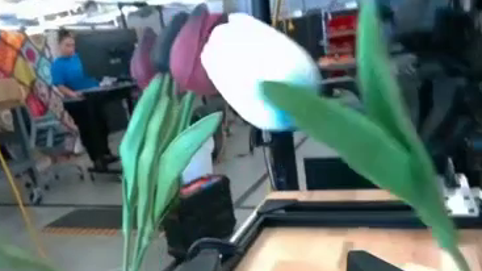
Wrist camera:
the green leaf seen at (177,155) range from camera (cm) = 26
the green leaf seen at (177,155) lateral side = left
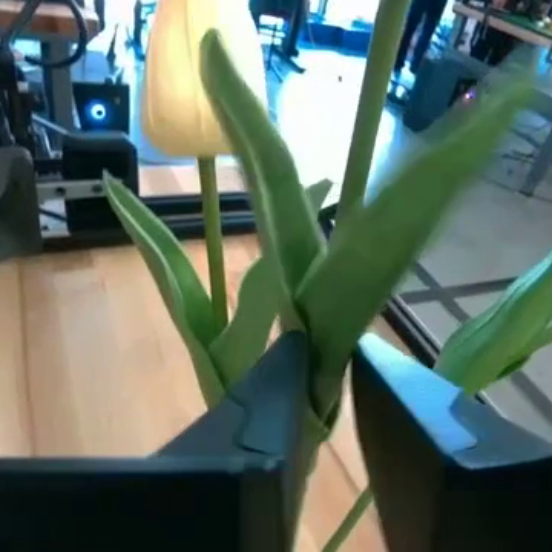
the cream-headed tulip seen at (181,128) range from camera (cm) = 14
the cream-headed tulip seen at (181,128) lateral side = left
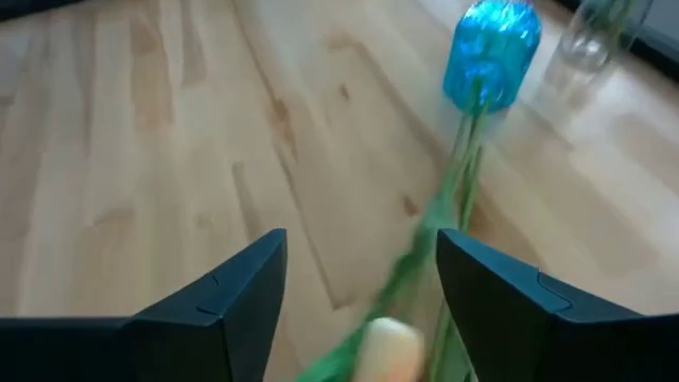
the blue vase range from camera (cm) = 27
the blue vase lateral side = right
